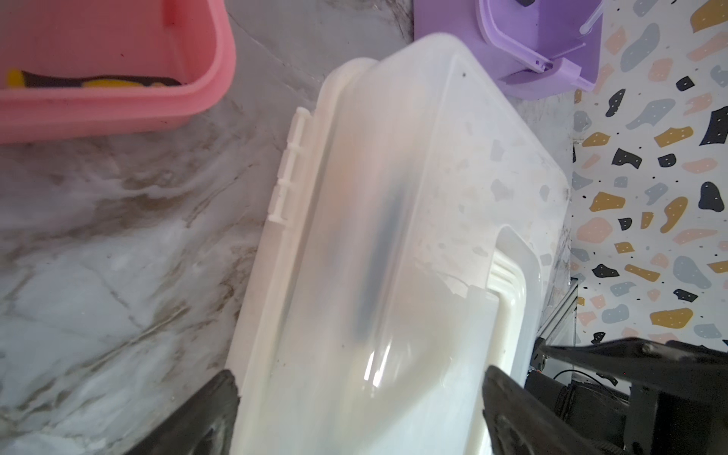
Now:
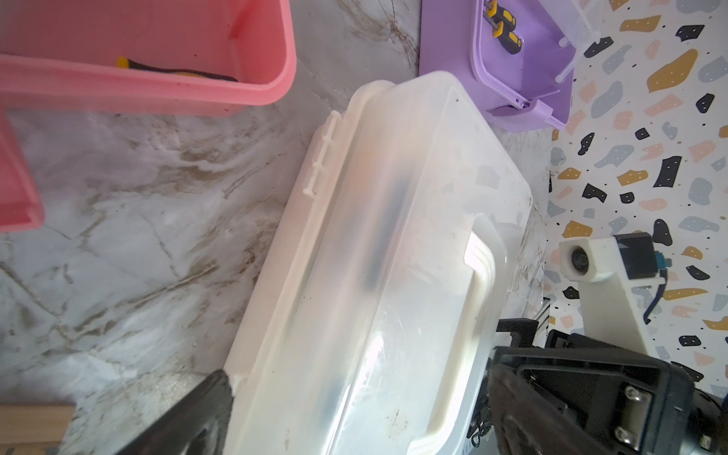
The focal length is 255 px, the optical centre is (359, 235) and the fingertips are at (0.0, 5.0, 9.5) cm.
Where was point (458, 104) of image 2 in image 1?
[466, 79]
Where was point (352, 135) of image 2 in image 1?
[326, 138]
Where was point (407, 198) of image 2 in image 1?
[403, 214]
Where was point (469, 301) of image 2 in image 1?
[497, 334]
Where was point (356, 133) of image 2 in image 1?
[331, 134]
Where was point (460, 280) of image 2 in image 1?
[484, 314]
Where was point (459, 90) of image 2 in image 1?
[466, 59]
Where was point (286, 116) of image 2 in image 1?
[253, 118]
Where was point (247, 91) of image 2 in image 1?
[176, 98]
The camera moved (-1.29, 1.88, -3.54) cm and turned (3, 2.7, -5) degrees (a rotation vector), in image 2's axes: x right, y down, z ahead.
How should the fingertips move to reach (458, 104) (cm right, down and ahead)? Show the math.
Same point in image 1: (466, 79)
Lens distortion: small
Without the rotation = (466, 79) rotated by (-3, -2.7, 5) degrees = (461, 108)
Parallax in y = 108 − 104 = 4 px, too small to triangulate
Estimated depth ≈ 12.7 cm
Right of the camera ≈ 5.0 cm
Down from the camera ≈ -6.1 cm
From the fingertips = (right, down, depth) − fingertips = (5.0, -6.1, 12.7) − (0.0, 5.0, 9.5) = (5.0, -11.1, 3.2) cm
Between the fingers? no
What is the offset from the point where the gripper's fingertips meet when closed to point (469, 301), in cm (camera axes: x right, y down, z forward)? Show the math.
Same point in image 1: (497, 334)
Lens distortion: small
Without the rotation = (497, 334) rotated by (-3, -2.7, 5) degrees = (475, 358)
Parallax in y = 358 − 301 = 57 px
Pixels from centre = 358 − 235 = 123 px
Depth = (focal length × move down − pixels from centre × move ahead) / parallax = (255 × 1.88 − 123 × (-3.54)) / 57 = (479.4 − (-435.42)) / 57 = 914.82 / 57 = 16.0 cm
Right of the camera ≈ 6.9 cm
Down from the camera ≈ 3.9 cm
From the fingertips = (right, down, depth) − fingertips = (6.9, 3.9, 16.0) − (0.0, 5.0, 9.5) = (6.9, -1.1, 6.5) cm
Between the fingers? no
